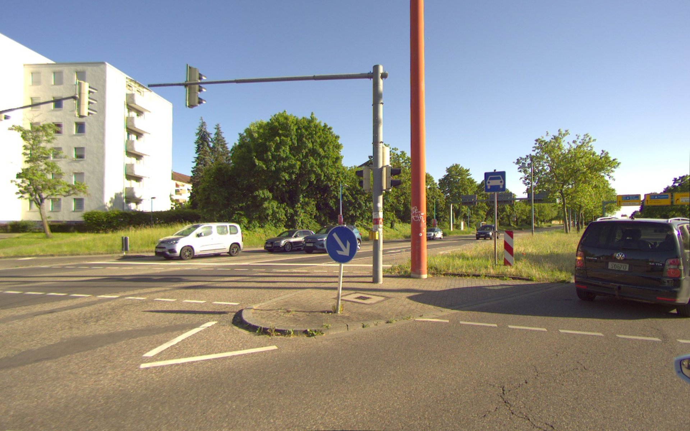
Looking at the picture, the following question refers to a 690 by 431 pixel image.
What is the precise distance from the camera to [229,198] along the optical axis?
115 feet

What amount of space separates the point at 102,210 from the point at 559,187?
166ft

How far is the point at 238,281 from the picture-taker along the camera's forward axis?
9.21 meters

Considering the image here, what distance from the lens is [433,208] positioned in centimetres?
6855

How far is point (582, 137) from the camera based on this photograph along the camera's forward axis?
3598 centimetres

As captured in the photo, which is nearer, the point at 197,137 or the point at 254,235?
the point at 254,235

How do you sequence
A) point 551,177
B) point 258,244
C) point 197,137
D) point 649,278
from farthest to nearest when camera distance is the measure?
point 197,137 → point 551,177 → point 258,244 → point 649,278

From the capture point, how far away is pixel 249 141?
37525mm

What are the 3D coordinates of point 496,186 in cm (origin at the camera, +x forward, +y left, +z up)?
(1060, -447, 90)

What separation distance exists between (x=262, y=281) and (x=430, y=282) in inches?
167

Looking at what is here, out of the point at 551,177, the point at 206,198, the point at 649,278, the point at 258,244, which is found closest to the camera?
the point at 649,278

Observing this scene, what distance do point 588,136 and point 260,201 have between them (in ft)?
111

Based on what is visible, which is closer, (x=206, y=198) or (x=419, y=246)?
(x=419, y=246)

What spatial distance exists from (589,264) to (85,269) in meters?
15.5

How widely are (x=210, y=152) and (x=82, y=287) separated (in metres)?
61.9

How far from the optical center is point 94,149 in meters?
39.7

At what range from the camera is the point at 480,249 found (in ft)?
47.9

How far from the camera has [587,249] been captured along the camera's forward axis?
6086mm

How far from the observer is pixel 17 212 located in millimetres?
39813

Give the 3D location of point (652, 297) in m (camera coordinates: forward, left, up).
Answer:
(5.39, -4.64, -1.16)

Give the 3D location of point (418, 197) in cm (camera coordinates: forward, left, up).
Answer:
(980, -197, 55)

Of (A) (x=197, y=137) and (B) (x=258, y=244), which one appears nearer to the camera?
(B) (x=258, y=244)

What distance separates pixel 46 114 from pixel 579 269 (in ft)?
172
